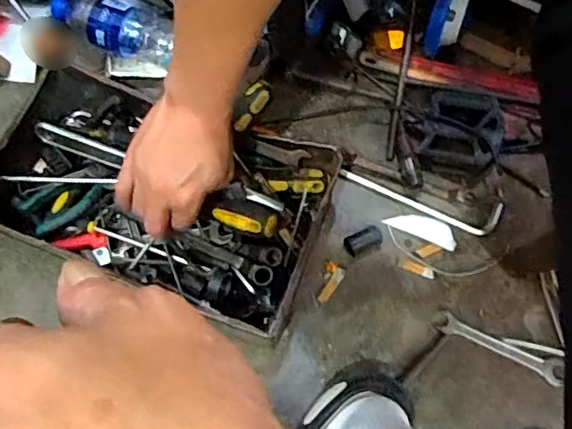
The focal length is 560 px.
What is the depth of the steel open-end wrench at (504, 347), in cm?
63.0
